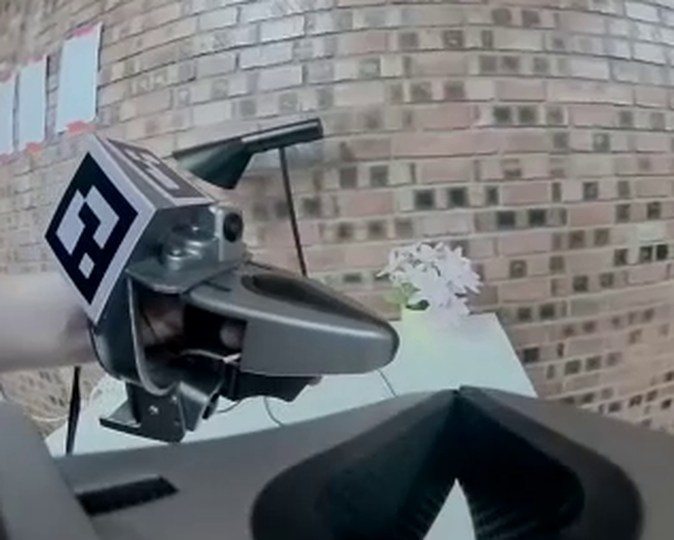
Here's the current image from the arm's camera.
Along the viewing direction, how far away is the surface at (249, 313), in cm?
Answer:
15 centimeters
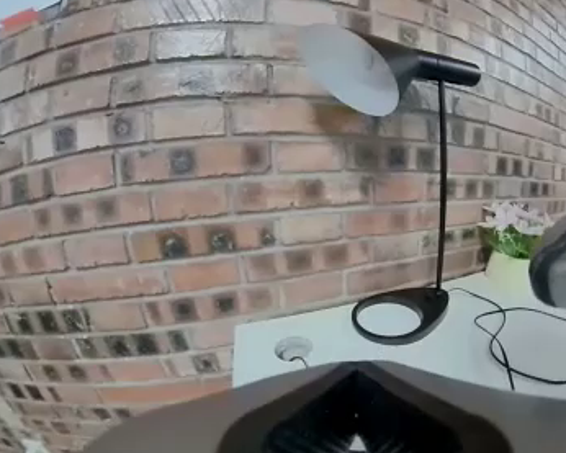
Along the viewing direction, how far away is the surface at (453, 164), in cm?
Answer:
43 centimeters
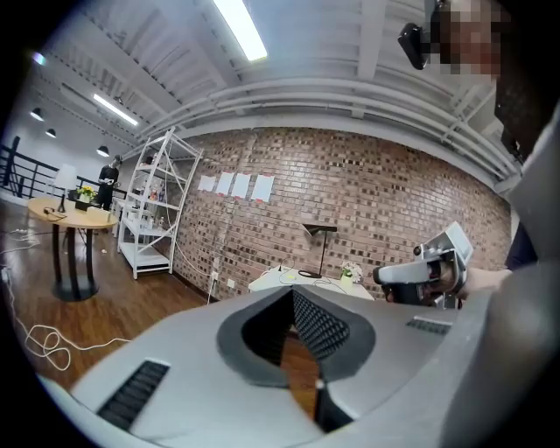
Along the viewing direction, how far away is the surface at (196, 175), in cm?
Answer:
167 centimeters
